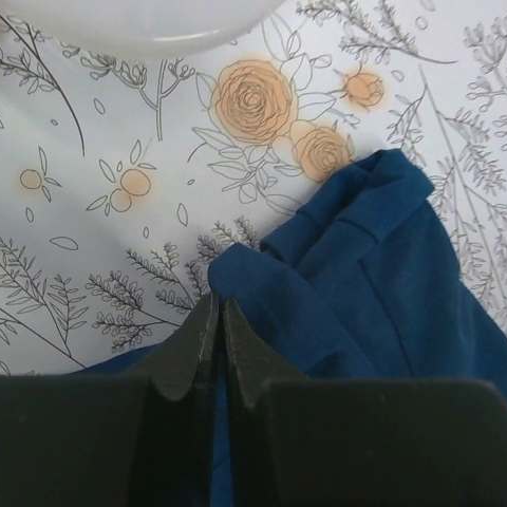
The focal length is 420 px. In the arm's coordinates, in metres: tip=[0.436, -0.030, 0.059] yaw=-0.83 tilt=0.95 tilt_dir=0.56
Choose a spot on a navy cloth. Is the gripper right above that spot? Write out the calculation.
Navy cloth: at (353, 290)
Going straight down, the gripper lands at: (199, 302)
Offset right in the picture ≈ 0.066 m
Offset up in the picture ≈ 0.005 m
Picture right, in the arm's axes = (cos(yaw), sin(yaw)) = (cos(-0.83), sin(-0.83)) = (0.675, -0.738)
Picture up, in the arm's axes = (-sin(yaw), cos(yaw)) = (0.738, 0.675)
Move = offset right * picture right + offset up * picture up = 0.066 * (0.675, -0.738) + 0.005 * (0.738, 0.675) = (0.048, -0.045) m
Target = tip + move = (0.436, -0.030) + (0.048, -0.045) = (0.484, -0.075) m
Distance to move = sqrt(0.048^2 + (-0.045)^2) = 0.066 m
Lined up (within 0.02 m)? 0.066 >= 0.02, so no
